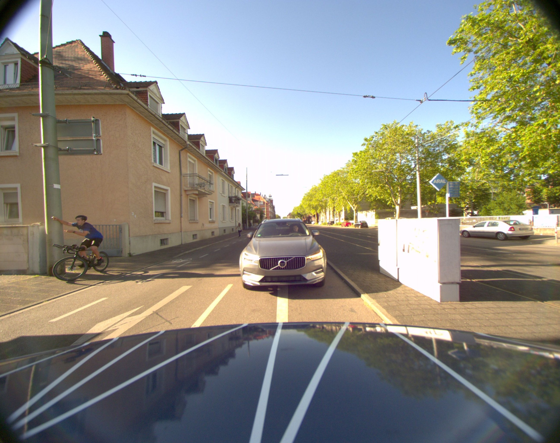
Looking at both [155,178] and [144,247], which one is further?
[155,178]

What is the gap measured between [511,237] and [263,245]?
1822cm

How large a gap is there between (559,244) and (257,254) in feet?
59.1

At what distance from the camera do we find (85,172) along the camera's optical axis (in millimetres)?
9190

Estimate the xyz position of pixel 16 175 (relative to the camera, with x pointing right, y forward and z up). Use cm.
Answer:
(-1239, 920, 226)

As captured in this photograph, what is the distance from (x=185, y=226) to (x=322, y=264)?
1319cm

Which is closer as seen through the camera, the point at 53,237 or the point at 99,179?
the point at 53,237

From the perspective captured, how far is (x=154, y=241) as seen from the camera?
36.3 feet

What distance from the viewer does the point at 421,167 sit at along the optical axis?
30.4 metres

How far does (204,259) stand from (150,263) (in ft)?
7.12

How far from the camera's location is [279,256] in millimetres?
4012

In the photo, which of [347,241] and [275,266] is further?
[347,241]

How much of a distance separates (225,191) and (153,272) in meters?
19.0

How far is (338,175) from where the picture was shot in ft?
154

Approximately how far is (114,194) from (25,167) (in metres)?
4.32

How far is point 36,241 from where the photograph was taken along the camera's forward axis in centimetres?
579

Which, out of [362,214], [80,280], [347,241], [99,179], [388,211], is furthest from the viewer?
[362,214]

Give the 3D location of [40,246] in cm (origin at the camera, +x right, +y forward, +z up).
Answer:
(-720, 588, -67)

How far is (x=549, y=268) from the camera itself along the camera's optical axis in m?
5.73

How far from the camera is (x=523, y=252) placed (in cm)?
839

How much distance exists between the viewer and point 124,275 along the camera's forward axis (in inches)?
268

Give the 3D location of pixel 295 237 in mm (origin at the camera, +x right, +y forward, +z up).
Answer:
(451, 6008, -425)

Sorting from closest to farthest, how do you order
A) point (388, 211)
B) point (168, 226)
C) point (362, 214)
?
point (168, 226) < point (388, 211) < point (362, 214)
